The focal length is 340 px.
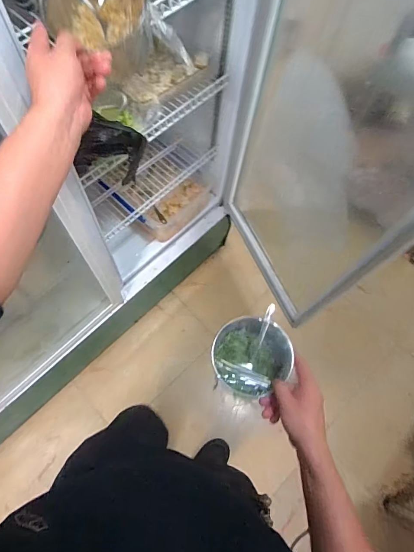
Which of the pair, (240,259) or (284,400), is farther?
(240,259)

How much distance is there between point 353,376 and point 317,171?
151.4 centimetres

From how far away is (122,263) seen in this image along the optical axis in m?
1.230

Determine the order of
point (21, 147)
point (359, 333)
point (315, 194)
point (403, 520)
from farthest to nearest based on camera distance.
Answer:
1. point (359, 333)
2. point (403, 520)
3. point (315, 194)
4. point (21, 147)

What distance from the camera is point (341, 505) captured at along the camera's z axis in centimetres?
43.4

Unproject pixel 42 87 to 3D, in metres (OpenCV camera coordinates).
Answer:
(-0.175, -0.200, 0.359)

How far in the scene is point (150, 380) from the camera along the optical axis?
1.497m

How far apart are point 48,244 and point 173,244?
52.4 centimetres

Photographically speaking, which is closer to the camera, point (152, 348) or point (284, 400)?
point (284, 400)

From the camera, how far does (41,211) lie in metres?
0.356

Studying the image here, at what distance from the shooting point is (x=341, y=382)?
6.507 ft

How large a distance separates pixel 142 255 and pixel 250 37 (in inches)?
29.48

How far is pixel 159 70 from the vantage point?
0.893 metres

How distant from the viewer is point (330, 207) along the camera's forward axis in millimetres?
865

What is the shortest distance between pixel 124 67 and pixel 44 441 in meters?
1.449

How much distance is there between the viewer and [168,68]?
891 millimetres

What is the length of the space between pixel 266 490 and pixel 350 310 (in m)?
1.172

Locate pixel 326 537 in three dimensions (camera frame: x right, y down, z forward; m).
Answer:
(0.152, 0.334, 0.430)

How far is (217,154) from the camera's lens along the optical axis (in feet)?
3.856

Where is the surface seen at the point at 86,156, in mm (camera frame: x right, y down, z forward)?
(-255, -251, 713)

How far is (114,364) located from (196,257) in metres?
0.632

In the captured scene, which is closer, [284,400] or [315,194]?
[284,400]

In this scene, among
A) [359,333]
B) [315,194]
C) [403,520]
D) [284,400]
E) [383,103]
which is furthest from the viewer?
[359,333]
